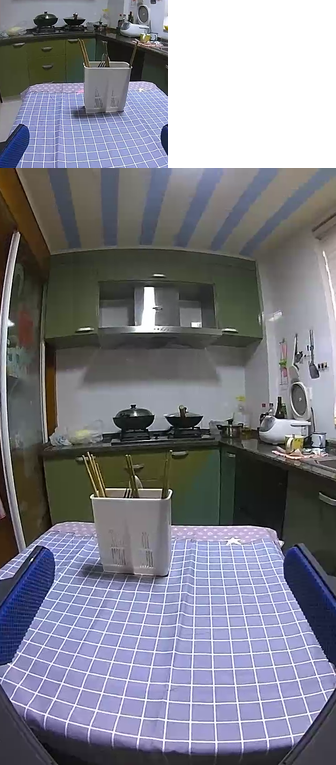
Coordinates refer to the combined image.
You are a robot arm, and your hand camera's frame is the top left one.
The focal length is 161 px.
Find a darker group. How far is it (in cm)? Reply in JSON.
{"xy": [105, 58], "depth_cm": 50.5}
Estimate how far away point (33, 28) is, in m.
2.056
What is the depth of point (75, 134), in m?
0.422
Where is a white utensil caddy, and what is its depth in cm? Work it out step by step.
Pixel: (107, 88)
Opposite edges: (83, 87), (127, 87)
Size in pixels = 127 − 83 = 44 px
Physical size ≈ 13.9 cm
Distance = focal length × physical size / size in pixels = 161 × 13.9 / 44 = 50.9 cm
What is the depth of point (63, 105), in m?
0.555
